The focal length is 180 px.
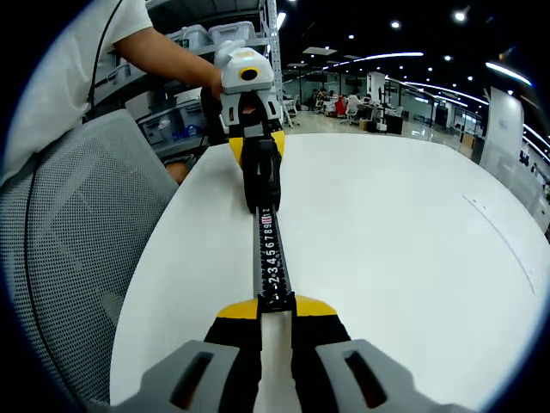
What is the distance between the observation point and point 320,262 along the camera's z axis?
16.3cm

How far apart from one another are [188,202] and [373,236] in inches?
10.47

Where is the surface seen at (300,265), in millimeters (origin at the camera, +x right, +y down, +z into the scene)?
(20, 48, 163)

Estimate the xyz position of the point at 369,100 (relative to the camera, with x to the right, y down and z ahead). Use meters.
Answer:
(2.691, -3.358, 4.144)

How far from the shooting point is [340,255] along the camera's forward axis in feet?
0.553

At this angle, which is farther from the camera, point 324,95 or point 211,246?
point 324,95

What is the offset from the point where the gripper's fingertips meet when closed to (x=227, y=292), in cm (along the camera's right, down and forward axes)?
(-4.8, 0.7, 1.7)

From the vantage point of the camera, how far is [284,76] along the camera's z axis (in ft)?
15.648

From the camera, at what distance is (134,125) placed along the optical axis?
0.221 metres

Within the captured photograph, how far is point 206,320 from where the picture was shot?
4.74 inches

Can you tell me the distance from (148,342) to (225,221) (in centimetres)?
16.7

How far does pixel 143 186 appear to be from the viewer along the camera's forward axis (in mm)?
233

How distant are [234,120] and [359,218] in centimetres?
22.3

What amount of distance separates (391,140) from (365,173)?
0.387 metres

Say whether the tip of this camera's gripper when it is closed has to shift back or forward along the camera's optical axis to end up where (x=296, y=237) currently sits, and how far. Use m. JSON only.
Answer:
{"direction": "forward", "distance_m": 0.067}

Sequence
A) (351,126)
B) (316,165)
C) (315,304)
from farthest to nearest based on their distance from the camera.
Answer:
(351,126), (316,165), (315,304)

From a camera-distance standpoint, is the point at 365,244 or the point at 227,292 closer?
the point at 227,292

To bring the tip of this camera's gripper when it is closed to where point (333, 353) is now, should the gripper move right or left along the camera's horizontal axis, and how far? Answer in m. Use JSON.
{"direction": "right", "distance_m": 0.016}

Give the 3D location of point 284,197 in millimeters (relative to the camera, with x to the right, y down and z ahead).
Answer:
(8, -23, 256)

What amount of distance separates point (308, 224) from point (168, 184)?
26.9 centimetres

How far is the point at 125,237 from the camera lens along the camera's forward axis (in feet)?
0.595

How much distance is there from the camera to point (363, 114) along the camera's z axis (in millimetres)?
4172

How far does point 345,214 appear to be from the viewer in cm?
21.7

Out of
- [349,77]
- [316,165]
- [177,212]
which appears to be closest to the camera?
[177,212]

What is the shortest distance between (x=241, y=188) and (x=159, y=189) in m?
0.153

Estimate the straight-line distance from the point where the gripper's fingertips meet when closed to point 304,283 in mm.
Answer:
28

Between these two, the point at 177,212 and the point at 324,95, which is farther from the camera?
the point at 324,95
